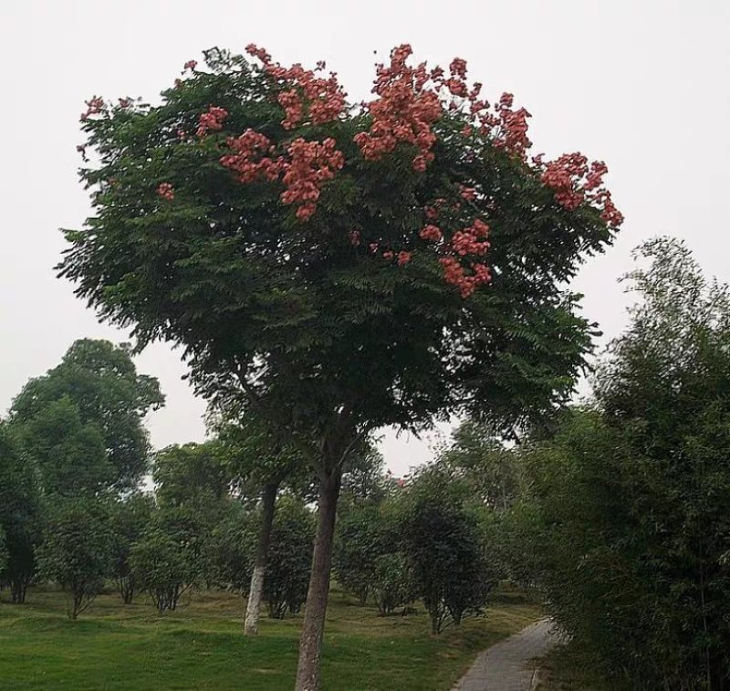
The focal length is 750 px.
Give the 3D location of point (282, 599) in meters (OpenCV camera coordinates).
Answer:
(-2.76, 8.48, 25.02)

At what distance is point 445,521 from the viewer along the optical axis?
19.6 m

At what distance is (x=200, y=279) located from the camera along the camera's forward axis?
29.8 ft

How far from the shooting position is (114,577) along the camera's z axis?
29.6 metres

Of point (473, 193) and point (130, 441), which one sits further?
point (130, 441)

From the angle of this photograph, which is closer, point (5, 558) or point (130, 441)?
point (5, 558)

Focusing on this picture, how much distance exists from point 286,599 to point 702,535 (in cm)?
2025

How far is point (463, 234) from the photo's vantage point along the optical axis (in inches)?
371

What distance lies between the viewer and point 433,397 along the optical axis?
1137cm

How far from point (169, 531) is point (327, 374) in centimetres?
1991

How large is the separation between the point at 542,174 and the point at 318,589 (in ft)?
22.8

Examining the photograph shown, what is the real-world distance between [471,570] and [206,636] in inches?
273

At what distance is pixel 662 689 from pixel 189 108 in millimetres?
9483

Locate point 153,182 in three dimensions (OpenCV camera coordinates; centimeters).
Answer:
(-271, -209, 959)

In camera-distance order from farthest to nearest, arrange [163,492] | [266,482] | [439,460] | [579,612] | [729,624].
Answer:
[163,492]
[439,460]
[266,482]
[579,612]
[729,624]

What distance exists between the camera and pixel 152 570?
25.4m

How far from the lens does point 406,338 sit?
10.1 m

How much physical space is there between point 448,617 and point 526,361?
15.8 metres

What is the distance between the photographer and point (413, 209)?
973 centimetres

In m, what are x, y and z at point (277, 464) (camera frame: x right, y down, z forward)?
(-2.14, 2.91, 18.36)

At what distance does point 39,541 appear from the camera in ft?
97.7

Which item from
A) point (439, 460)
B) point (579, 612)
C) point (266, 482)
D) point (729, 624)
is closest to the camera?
point (729, 624)

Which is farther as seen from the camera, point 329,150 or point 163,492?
point 163,492
